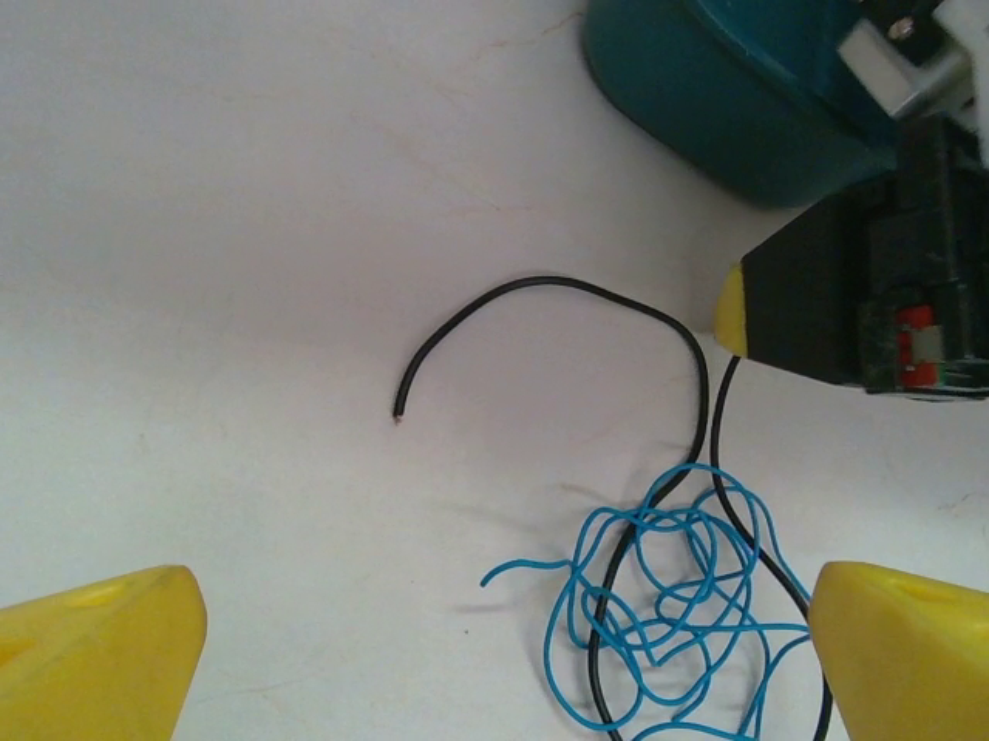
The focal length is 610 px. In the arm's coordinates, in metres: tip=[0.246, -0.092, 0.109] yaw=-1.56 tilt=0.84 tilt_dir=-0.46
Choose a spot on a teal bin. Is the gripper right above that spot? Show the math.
Teal bin: pixel (744, 84)
Where the gripper would land: (359, 572)
Offset right in the image ≈ 0.116 m
Offset up in the image ≈ 0.164 m
Image right, in the arm's axes = (cos(yaw), sin(yaw)) = (cos(-1.56), sin(-1.56)) = (0.011, -1.000)
Image up, in the arm's axes = (-sin(yaw), cos(yaw)) = (1.000, 0.011)
Move = offset right × image right + offset up × image up = 0.116 × (0.011, -1.000) + 0.164 × (1.000, 0.011) = (0.165, -0.114) m
New position = tip + move = (0.246, -0.092) + (0.165, -0.114) = (0.411, -0.206) m
Length of the move = √(0.165² + (-0.114)²) = 0.201 m
Lined up (within 0.02 m)? 0.201 ≥ 0.02, so no
